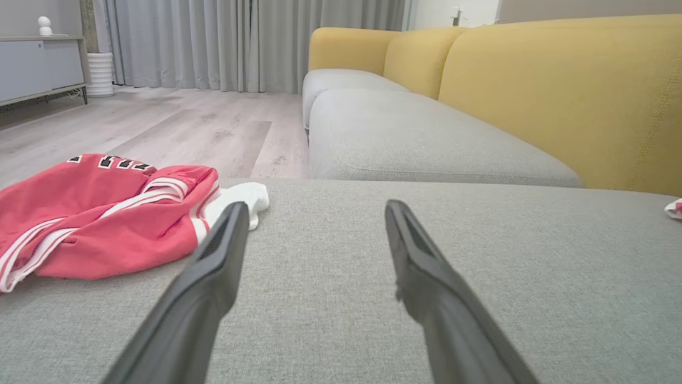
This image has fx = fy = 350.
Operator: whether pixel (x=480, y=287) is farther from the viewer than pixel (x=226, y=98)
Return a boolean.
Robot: false
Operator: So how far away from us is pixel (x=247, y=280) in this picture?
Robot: 0.282 meters
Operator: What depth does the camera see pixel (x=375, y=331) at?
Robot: 0.249 meters
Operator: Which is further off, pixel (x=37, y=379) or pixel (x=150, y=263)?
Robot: pixel (x=150, y=263)
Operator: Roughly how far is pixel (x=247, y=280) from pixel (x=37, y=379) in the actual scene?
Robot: 0.144 meters
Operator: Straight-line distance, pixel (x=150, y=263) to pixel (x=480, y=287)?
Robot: 0.272 meters
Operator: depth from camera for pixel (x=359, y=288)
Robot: 0.284 meters
